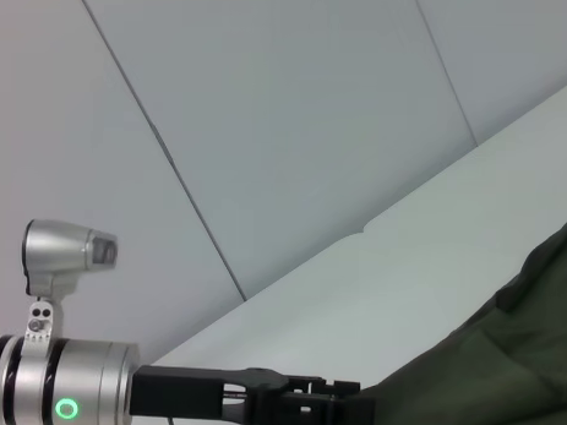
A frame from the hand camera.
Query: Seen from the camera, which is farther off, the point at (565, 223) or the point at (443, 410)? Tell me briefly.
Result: Looks like the point at (565, 223).
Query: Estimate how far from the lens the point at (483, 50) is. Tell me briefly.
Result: Close to 1007 millimetres.
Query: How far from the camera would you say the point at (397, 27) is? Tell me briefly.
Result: Looks like 948 millimetres.
